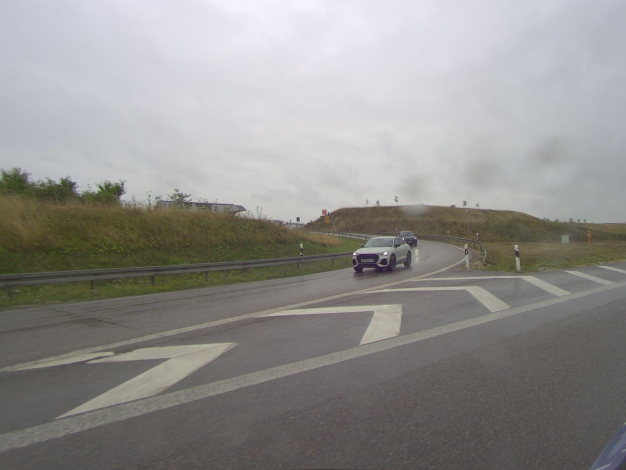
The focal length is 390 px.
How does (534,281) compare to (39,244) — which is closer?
(534,281)

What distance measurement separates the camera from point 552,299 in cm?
846

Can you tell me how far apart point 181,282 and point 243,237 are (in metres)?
9.71

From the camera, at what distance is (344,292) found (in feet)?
31.8

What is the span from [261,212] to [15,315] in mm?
21000

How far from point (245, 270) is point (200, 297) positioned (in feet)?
22.3

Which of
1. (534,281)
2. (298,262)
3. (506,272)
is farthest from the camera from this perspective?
(298,262)

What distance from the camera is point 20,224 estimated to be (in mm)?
14660

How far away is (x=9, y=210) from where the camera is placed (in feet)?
50.3

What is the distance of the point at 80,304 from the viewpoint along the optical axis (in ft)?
31.3

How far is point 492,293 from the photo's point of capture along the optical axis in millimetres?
9285

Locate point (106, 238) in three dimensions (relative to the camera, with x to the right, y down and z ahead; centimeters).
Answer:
(-885, 15, 1696)

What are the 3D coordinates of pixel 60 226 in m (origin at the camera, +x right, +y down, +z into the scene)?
(-10.25, -0.32, 16.15)

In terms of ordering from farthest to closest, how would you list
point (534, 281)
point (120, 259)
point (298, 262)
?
point (298, 262), point (120, 259), point (534, 281)

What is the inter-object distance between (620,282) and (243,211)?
21.3 metres

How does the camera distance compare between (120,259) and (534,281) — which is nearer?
(534,281)

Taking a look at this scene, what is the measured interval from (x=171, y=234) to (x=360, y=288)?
12.6 meters

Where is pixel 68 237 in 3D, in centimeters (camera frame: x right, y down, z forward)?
(-986, 8, 1602)

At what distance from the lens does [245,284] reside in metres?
13.0

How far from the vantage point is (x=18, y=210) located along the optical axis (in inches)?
594

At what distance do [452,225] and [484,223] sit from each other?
4176mm

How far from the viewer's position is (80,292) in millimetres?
11478

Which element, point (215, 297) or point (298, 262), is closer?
point (215, 297)
